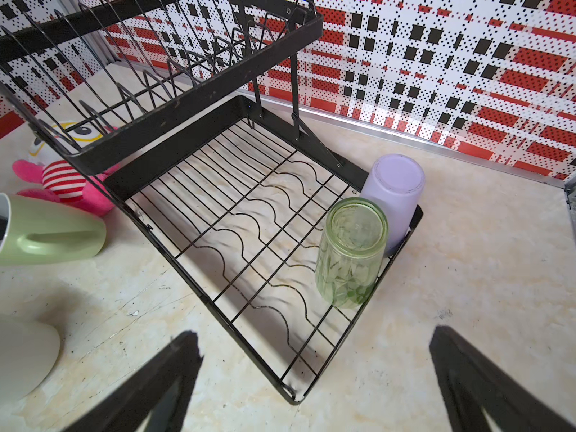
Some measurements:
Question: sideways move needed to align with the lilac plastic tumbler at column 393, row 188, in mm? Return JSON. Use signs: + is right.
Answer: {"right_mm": 89}

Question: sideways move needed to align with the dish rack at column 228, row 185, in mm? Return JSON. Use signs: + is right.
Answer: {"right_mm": -158}

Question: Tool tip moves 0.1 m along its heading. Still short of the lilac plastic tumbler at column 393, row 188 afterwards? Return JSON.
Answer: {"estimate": true}

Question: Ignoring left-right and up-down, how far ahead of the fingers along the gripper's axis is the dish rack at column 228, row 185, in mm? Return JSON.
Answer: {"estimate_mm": 351}

